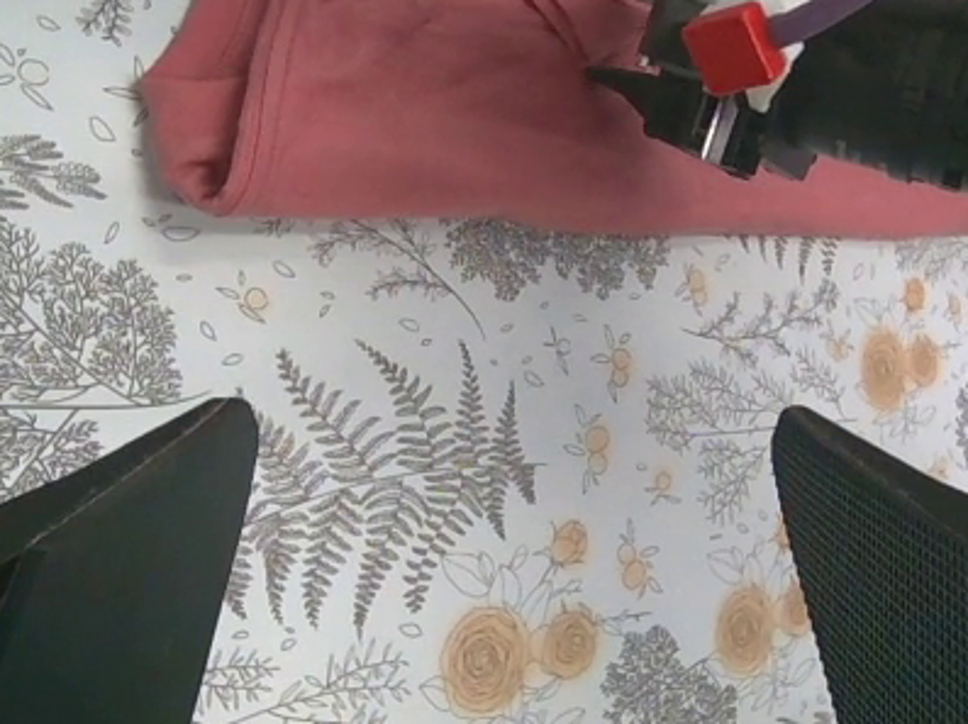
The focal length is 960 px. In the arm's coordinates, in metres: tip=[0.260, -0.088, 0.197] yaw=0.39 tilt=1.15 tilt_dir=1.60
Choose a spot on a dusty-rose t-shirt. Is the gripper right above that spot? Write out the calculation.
Dusty-rose t-shirt: pixel (379, 54)
Where the gripper would land: (145, 435)
Gap right in the image ≈ 0.063 m
Gap up in the image ≈ 0.131 m
Image right, in the arm's axes = (cos(yaw), sin(yaw)) = (cos(0.39), sin(0.39)) = (0.925, 0.380)
Image up, in the arm's axes = (-sin(yaw), cos(yaw)) = (-0.380, 0.925)
Move = gap right × image right + gap up × image up = 0.063 × (0.925, 0.380) + 0.131 × (-0.380, 0.925) = (0.008, 0.145) m
Goal = tip + move = (0.260, -0.088) + (0.008, 0.145) = (0.268, 0.057) m
Distance to move = √(0.008² + 0.145²) = 0.145 m
Lined up (within 0.02 m)? 0.145 ≥ 0.02, so no
